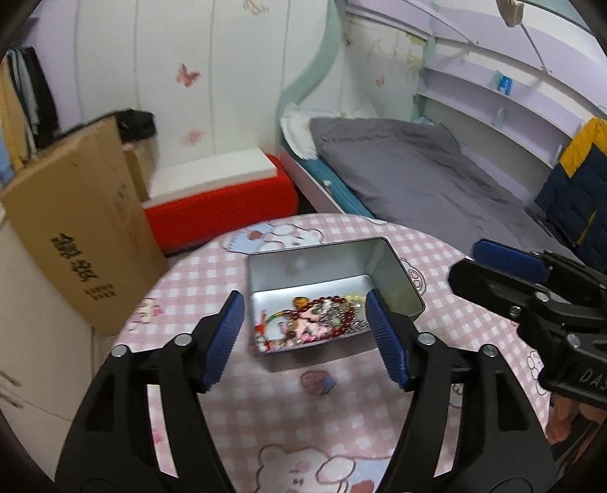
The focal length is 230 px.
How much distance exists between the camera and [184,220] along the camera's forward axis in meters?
0.984

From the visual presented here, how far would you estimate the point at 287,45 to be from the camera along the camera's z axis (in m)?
0.957

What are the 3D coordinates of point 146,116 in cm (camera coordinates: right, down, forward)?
(-70.5, -51.9, 76.8)

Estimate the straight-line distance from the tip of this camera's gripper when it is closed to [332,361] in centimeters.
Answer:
11.5

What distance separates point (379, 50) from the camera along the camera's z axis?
113.1 centimetres

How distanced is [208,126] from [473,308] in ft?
4.361

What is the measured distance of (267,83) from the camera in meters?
1.077

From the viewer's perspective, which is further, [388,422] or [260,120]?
[260,120]

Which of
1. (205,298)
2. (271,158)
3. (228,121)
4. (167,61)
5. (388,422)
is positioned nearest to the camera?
(388,422)

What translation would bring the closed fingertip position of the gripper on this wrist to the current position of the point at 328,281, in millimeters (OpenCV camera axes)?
(27, 21, 139)

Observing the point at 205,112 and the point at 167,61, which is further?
the point at 205,112

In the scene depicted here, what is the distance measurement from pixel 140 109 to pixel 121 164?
482 mm

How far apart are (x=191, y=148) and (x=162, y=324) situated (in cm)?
118.8

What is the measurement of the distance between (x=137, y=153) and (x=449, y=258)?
42.66 inches

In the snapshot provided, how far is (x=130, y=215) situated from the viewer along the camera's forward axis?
659mm

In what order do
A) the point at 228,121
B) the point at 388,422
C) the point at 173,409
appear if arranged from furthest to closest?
the point at 228,121, the point at 388,422, the point at 173,409

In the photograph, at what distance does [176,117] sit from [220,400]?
1.260 meters

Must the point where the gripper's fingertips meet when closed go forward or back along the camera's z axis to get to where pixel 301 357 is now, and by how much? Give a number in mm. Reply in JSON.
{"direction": "forward", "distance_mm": 37}

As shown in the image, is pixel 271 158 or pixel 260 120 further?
pixel 271 158

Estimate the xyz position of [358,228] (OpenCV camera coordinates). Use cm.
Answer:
(7.9, -0.7, 34.2)

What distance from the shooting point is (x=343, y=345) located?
0.169 metres

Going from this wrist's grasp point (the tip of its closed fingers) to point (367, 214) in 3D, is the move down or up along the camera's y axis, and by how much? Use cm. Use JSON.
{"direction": "up", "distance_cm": 10.3}

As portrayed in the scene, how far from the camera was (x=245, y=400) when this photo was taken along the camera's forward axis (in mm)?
165

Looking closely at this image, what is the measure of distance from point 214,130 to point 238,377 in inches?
49.58

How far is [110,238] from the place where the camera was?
527mm

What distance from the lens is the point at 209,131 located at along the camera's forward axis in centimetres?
112.4

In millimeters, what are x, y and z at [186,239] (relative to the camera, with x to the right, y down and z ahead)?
(-584, 26, 1045)
